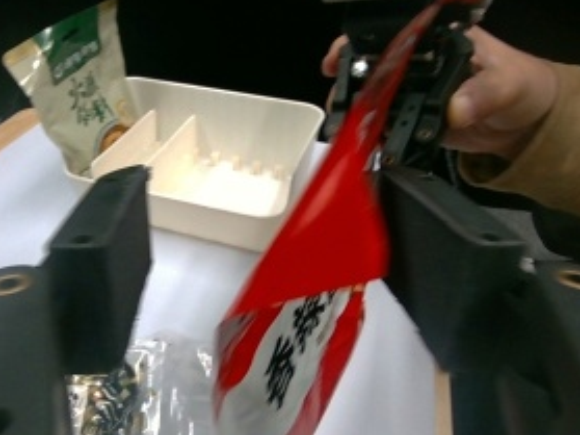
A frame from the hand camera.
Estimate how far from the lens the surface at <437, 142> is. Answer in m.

0.240 m

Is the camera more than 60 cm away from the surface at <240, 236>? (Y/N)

N

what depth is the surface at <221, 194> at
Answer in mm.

483 mm

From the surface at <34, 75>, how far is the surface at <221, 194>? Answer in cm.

21.2 cm

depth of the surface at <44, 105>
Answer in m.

0.368 m

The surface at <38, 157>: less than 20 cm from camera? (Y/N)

N

